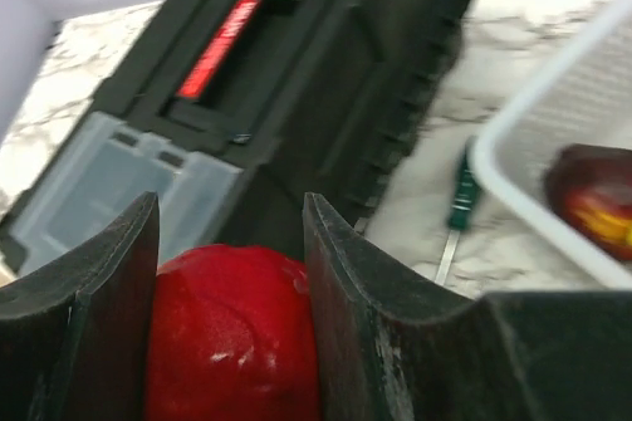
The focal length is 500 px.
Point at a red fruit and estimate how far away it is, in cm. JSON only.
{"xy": [233, 362], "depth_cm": 10.5}
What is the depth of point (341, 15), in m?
0.311
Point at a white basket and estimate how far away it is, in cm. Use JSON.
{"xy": [589, 94], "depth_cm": 36.8}
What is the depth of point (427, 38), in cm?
37.5
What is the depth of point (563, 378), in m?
0.031
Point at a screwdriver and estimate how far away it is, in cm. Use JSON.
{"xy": [468, 190], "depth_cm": 41.2}
